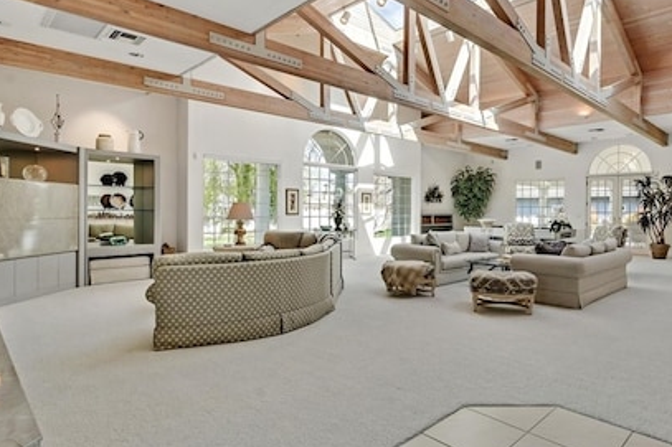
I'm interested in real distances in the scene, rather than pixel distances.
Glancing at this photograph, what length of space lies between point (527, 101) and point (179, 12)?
8.07 metres

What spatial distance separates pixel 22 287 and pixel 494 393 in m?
6.07

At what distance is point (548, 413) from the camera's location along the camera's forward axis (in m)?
2.50

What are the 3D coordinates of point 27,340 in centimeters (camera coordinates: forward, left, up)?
(438, 277, -106)

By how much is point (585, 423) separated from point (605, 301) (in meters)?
3.70

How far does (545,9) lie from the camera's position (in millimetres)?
5158

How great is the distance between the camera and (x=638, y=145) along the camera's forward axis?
10.7 m

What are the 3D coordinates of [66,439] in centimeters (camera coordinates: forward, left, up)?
(253, 139, -114)

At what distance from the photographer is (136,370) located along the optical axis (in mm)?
3506

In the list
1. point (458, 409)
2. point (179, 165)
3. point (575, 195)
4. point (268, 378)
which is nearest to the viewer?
point (458, 409)

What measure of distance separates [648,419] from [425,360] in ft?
5.05

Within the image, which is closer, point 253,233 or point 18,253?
point 18,253

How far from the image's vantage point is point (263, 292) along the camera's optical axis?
420cm

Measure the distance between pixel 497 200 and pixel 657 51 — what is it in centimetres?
642

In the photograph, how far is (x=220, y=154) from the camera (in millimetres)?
8619

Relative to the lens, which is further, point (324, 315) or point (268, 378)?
point (324, 315)

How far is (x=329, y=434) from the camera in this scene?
94.3 inches

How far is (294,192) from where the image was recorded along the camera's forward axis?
9538 mm

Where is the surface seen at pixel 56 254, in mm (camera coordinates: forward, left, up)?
(6745, 3901, -432)

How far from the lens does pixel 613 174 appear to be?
11.2m

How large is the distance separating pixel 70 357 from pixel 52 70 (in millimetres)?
4349

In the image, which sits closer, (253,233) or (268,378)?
(268,378)

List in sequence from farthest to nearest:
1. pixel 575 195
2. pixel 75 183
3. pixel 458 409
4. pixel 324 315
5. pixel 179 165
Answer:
pixel 575 195, pixel 179 165, pixel 75 183, pixel 324 315, pixel 458 409
